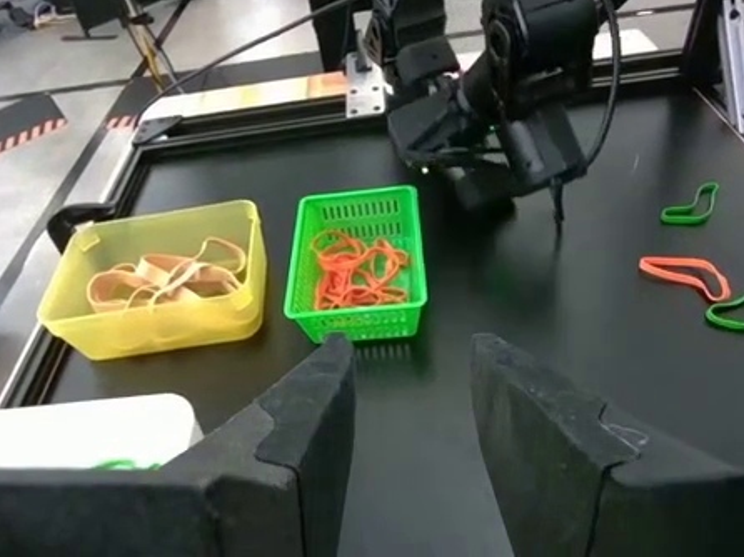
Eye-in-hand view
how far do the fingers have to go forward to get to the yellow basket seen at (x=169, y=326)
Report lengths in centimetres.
32.2 cm
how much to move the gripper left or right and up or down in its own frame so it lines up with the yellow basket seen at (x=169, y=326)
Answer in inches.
7.1 in to the left, 6.1 in down
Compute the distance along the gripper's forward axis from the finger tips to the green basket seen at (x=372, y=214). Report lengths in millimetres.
425 mm
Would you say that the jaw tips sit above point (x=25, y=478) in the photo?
yes
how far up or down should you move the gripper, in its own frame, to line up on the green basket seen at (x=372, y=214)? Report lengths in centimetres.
8.4 cm down
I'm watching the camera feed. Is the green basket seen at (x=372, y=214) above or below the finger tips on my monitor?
above
